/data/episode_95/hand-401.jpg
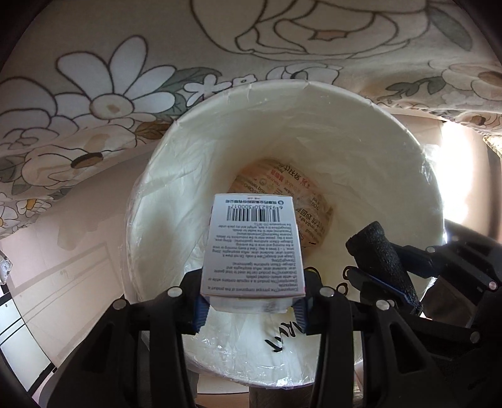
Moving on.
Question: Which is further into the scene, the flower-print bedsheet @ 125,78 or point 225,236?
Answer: point 225,236

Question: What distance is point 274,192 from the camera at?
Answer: 37.4 centimeters

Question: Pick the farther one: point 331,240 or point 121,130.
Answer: point 331,240

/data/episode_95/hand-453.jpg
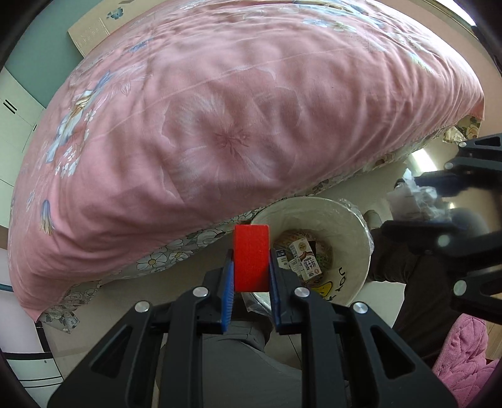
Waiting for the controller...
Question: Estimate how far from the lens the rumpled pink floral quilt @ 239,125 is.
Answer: 16.4 centimeters

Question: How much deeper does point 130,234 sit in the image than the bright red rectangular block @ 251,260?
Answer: 9.5 centimeters

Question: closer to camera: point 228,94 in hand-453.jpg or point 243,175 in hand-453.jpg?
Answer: point 228,94 in hand-453.jpg

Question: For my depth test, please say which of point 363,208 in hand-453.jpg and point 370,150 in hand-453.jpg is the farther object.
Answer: point 363,208 in hand-453.jpg

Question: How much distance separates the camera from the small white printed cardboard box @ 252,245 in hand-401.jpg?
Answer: 8.4 centimeters

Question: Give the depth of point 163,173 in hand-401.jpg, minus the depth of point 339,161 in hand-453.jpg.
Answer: -11.5 centimeters

